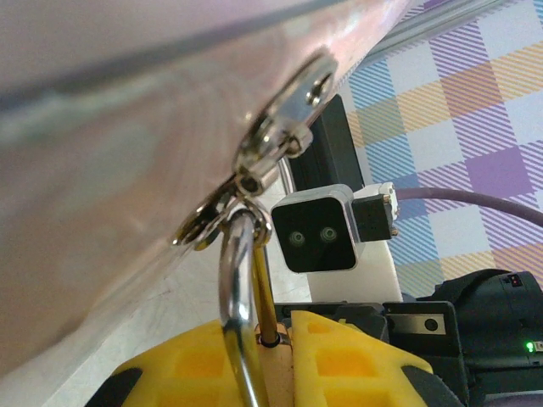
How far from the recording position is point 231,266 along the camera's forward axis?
5.9 cm

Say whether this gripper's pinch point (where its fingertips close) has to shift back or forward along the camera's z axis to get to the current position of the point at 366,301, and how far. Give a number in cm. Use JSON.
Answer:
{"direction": "forward", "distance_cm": 9.4}

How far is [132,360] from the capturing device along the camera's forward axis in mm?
66

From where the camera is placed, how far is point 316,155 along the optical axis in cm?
48.6

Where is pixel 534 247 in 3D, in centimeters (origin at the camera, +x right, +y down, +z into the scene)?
(46.6, 7.4, 57.2)

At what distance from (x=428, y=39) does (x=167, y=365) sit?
810 millimetres

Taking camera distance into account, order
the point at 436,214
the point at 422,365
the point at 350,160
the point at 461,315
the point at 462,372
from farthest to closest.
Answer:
the point at 436,214 → the point at 350,160 → the point at 461,315 → the point at 462,372 → the point at 422,365

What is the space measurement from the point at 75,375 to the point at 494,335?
0.24 meters

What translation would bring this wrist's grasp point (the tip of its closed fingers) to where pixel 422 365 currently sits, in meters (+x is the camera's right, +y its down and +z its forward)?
(0.029, -0.004, -0.029)

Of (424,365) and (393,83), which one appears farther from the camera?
(393,83)

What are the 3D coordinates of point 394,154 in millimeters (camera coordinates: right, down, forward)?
(270, -105, 700)

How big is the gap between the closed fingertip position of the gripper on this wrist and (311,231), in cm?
8.9

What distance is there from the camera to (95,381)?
0.601ft

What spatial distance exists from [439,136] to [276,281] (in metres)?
0.49

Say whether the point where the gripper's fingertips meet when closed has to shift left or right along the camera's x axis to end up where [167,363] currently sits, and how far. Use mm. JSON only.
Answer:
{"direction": "left", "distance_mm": 21}

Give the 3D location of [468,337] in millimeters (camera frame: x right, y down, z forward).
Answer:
(125, 82, 204)

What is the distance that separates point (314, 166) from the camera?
0.49 meters

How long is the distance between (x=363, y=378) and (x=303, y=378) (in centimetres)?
1.1

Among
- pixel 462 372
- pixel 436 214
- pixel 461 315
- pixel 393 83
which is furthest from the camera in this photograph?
pixel 393 83

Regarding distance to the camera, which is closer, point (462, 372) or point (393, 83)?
point (462, 372)

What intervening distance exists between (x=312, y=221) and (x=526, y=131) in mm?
628

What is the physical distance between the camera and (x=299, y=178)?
50.3cm

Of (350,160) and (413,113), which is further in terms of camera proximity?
(413,113)

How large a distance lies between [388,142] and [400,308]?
1.969 ft

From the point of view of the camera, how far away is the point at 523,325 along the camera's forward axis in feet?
0.63

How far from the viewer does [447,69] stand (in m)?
0.67

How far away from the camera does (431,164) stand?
664mm
